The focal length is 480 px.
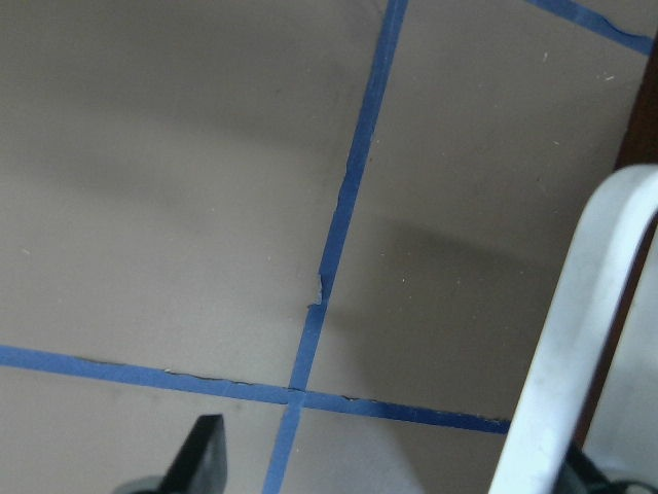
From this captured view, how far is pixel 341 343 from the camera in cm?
26.3

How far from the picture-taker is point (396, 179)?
0.253 m

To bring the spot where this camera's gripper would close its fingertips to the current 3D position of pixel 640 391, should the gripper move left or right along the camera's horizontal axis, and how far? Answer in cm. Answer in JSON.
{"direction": "right", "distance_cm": 11.1}

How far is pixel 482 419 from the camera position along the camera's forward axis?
0.295 m

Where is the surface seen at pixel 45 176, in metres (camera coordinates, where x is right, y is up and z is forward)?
(-0.130, 0.030, 0.213)

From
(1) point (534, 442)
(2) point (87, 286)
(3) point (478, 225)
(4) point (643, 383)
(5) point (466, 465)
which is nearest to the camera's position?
(1) point (534, 442)

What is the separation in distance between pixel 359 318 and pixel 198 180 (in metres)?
0.112

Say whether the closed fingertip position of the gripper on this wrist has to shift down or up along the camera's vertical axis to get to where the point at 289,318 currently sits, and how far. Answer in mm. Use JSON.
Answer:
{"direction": "up", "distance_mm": 20}

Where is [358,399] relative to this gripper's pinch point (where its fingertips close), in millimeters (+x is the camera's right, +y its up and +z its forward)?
(3, -29, 112)

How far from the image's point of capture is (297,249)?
0.810 feet

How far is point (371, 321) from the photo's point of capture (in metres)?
0.265

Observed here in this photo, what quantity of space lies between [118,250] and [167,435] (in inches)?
3.97

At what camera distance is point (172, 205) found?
0.228 meters

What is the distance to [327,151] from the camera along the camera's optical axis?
0.241 metres

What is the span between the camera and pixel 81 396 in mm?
234

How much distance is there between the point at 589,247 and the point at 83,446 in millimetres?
247

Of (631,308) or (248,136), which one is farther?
(248,136)

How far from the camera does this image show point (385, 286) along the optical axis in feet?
0.862

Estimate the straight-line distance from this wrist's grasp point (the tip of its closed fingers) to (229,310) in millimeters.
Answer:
110

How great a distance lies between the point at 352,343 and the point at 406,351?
1.32 inches

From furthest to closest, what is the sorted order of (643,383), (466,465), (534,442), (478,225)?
(466,465)
(478,225)
(643,383)
(534,442)

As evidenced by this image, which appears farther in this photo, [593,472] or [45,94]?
[45,94]

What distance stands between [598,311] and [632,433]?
0.087m

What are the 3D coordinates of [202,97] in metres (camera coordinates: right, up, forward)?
(-0.062, 0.069, 0.222)

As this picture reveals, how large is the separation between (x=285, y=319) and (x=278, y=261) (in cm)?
3.2

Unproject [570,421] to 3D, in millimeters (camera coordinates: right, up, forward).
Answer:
(66, -50, 134)

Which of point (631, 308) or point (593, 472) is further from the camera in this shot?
point (631, 308)
